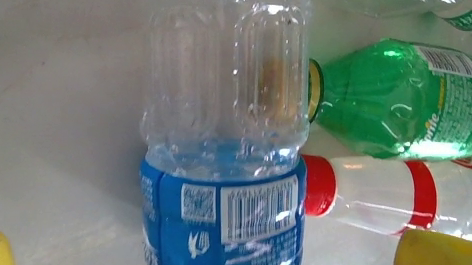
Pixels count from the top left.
- Looking at the image, are the gripper's fingertips to the left or to the right of the green bottle at pixel (x=397, y=98)?
= left
- Which way, up or down in the image, would the green bottle at pixel (x=397, y=98) have to slide to end up at the blue label at pixel (x=223, y=241)?
= down
- If the blue label at pixel (x=223, y=241) stays put, which way does the green bottle at pixel (x=397, y=98) go to reach it, right or left?
= left
